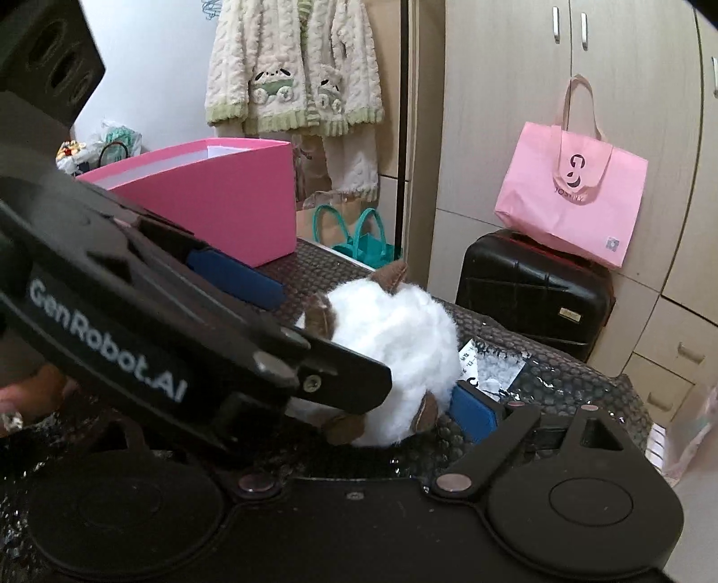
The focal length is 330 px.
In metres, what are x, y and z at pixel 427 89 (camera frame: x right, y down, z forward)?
(0.242, -0.735, 0.905)

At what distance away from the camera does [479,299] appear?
725 millimetres

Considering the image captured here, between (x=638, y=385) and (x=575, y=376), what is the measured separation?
2.858 feet

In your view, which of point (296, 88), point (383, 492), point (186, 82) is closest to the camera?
point (383, 492)

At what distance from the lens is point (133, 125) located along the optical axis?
1.000 m

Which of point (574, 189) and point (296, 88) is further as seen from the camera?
point (296, 88)

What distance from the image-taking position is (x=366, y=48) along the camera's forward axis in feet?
2.633

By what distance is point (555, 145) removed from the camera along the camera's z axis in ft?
1.876

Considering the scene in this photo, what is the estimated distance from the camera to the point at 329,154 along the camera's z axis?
1093mm

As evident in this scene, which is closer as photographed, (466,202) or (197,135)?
(466,202)

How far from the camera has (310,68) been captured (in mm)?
792

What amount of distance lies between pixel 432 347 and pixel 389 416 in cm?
3.1

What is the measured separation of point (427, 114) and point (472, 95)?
286 millimetres

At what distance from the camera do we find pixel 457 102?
73.5 centimetres

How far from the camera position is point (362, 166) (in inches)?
43.78

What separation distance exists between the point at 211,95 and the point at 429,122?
69.8 cm

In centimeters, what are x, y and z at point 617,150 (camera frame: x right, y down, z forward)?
(55.0, -33.8, 47.5)

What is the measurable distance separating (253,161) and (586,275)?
0.653 metres

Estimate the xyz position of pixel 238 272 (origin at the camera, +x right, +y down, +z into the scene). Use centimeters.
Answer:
(-6.1, -2.1, 16.8)

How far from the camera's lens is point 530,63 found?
55.3 centimetres

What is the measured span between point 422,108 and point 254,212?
93.2 centimetres

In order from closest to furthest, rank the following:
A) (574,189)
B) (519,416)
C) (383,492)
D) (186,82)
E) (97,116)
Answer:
(383,492), (519,416), (574,189), (97,116), (186,82)
